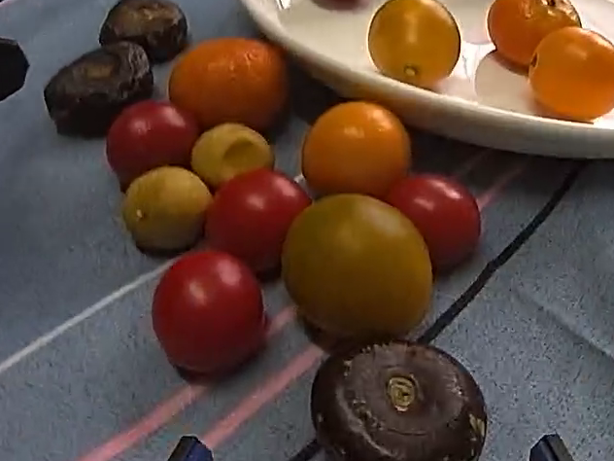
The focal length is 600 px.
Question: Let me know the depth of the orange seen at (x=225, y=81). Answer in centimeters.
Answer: 19.0 centimeters

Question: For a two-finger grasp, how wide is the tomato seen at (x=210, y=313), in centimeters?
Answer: 2.8 centimeters

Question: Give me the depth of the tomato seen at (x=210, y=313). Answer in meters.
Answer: 0.141 meters

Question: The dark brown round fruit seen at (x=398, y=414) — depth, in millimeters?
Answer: 131 millimeters

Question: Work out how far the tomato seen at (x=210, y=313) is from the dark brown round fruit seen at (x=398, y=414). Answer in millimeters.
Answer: 51 millimeters

